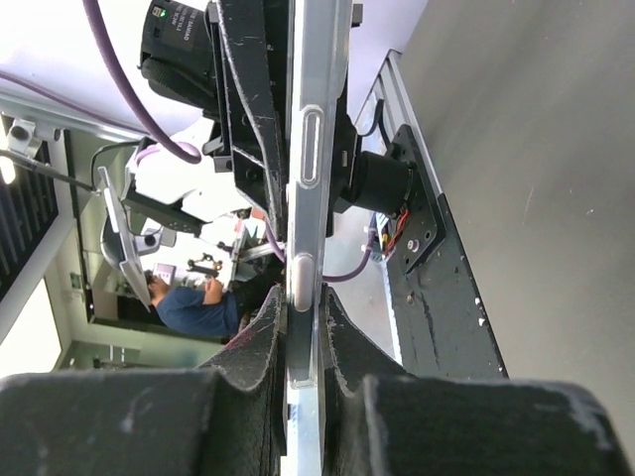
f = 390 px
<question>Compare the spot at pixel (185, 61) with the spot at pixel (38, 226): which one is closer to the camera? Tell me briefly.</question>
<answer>The spot at pixel (185, 61).</answer>
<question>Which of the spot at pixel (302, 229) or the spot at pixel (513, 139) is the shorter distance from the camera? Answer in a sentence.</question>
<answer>The spot at pixel (302, 229) sits closer.</answer>
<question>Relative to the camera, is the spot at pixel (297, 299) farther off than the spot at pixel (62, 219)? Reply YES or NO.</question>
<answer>NO.</answer>
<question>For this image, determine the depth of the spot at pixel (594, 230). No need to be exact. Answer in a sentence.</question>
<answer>It's 9 inches away.</answer>
